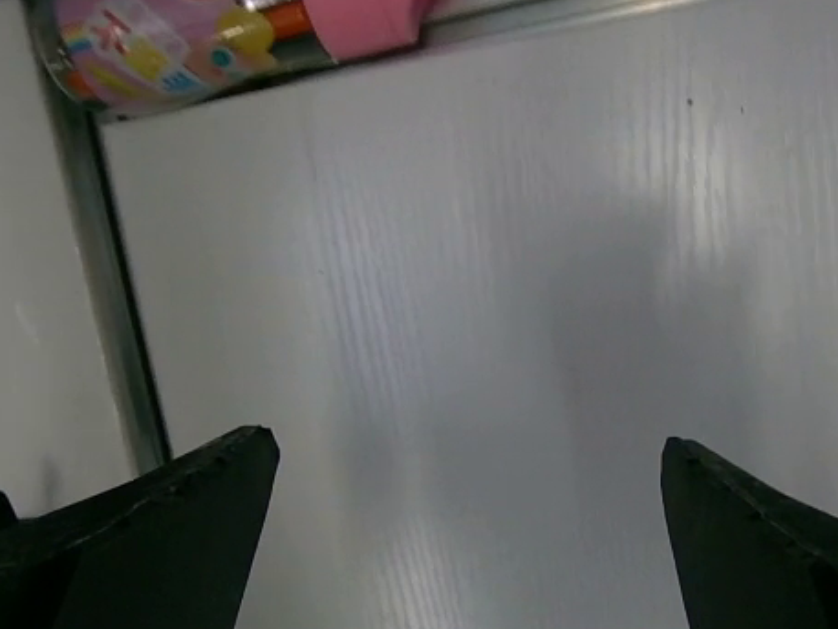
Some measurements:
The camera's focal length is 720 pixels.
Query: Tell me the sideways distance I'd have to cover to line up with the pink bottle located at [246, 8]. (in mm) Answer in a sentence.
Result: Seen from the wrist camera, the pink bottle located at [246, 8] is offset from the fingertips by 73 mm left.
Query: What's the depth of the pink bottle located at [246, 8] in this frame (mm)? Answer in a sentence.
Result: The image puts the pink bottle located at [246, 8] at a depth of 224 mm.
